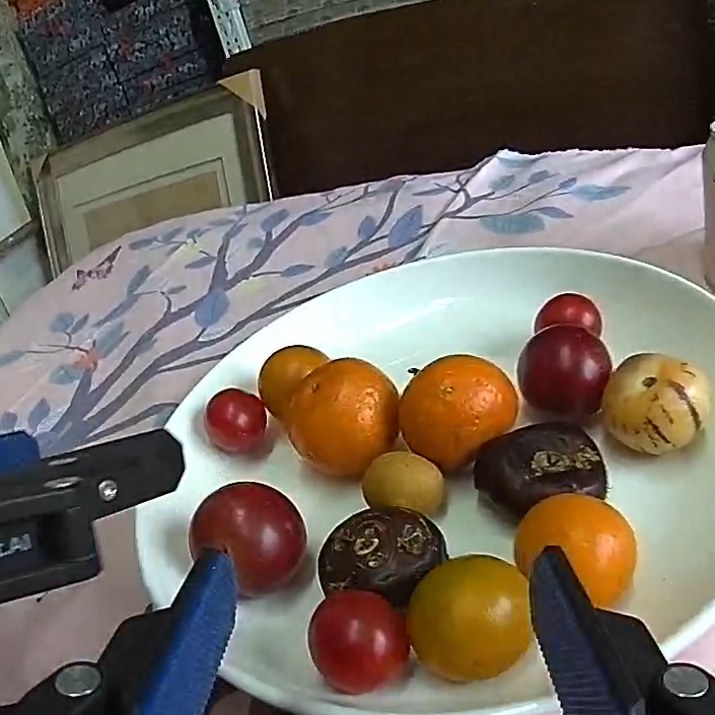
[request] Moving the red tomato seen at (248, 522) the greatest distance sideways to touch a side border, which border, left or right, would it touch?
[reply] Right
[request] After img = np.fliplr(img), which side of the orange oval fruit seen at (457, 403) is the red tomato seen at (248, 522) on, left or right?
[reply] Right
